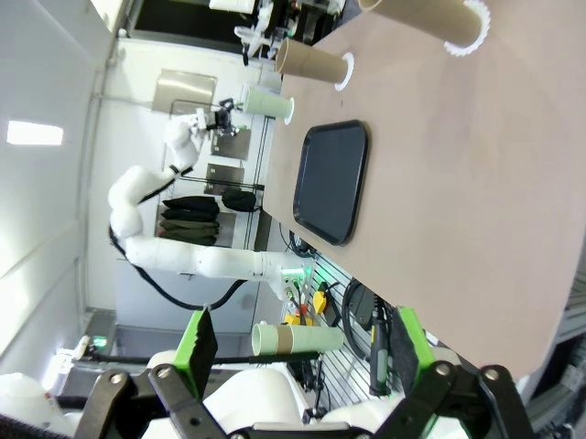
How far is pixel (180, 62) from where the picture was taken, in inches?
160.7 in
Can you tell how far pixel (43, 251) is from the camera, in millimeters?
2826 mm
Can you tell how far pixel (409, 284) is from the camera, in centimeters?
46.6 cm
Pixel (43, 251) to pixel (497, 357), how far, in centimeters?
387.8 cm
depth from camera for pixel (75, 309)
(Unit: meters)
3.759 m
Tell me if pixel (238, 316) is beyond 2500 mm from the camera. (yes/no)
Yes
